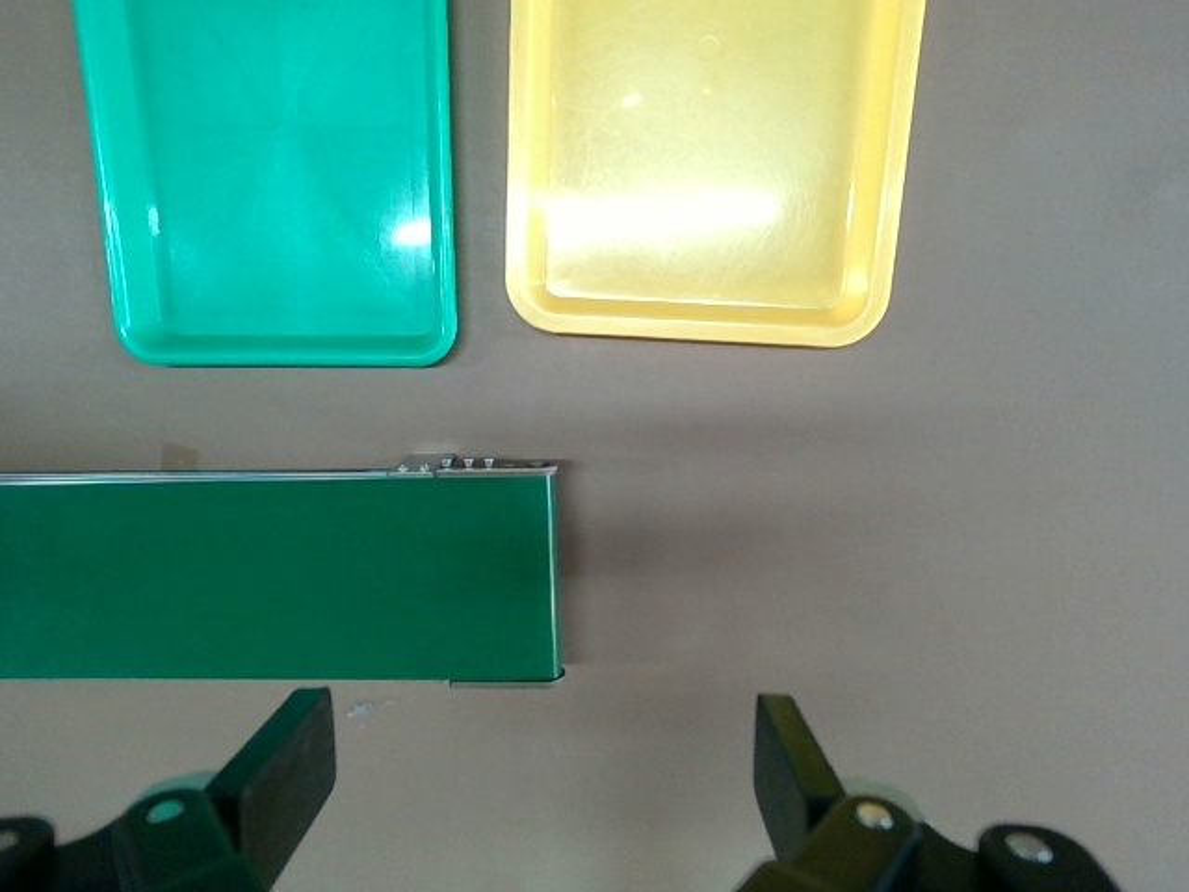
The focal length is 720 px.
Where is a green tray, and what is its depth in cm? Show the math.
Pixel: (270, 134)
Endpoints: (99, 183), (450, 183)
Apparent size = 450 - 99 = 351 px
Real size: about 25.1 cm
Depth = focal length * real size / apparent size = 720 * 25.1 / 351 = 51.5 cm
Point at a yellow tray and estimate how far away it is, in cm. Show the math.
Pixel: (708, 158)
Endpoints: (509, 167), (903, 174)
Apparent size = sqrt((903 - 509)^2 + (174 - 167)^2) = 394 px
Real size: about 26.4 cm
Depth = focal length * real size / apparent size = 720 * 26.4 / 394 = 48.2 cm
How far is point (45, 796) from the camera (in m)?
0.63
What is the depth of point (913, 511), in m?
0.55
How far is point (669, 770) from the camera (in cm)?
60.1
